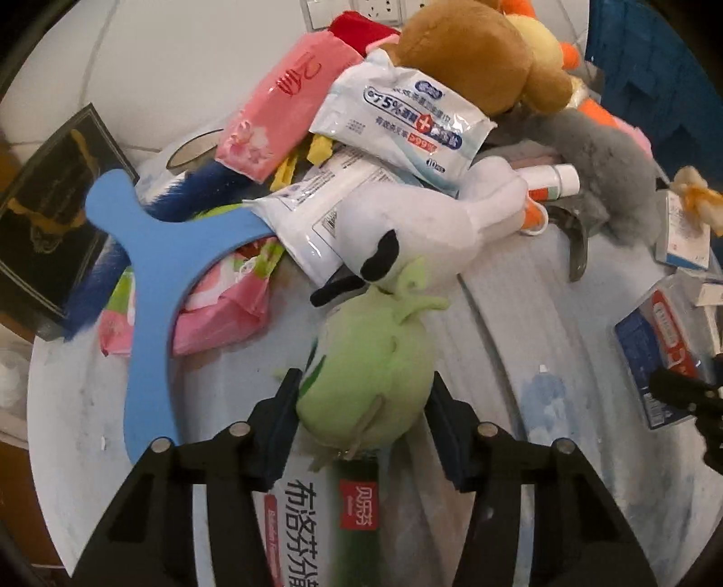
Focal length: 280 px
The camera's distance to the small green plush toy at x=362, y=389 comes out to 3 inches.
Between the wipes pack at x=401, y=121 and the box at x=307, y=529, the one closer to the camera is the box.
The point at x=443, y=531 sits 4 inches from the camera.
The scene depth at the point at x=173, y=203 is 7 inches.
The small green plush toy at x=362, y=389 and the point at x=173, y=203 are 8 inches apart.
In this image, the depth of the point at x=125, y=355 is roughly 5 inches.
